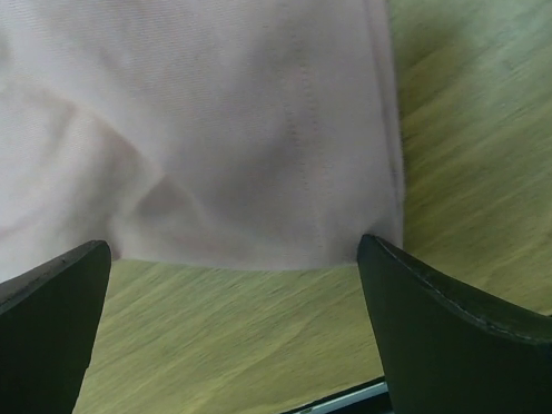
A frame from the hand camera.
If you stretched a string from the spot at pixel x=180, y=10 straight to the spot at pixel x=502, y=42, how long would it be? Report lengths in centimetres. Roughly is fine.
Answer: about 9 cm
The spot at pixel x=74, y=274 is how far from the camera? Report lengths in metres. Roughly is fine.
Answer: about 0.12 m
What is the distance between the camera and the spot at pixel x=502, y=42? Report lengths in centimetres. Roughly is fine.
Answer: about 12 cm
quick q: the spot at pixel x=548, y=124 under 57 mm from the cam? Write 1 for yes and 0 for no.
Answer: 0
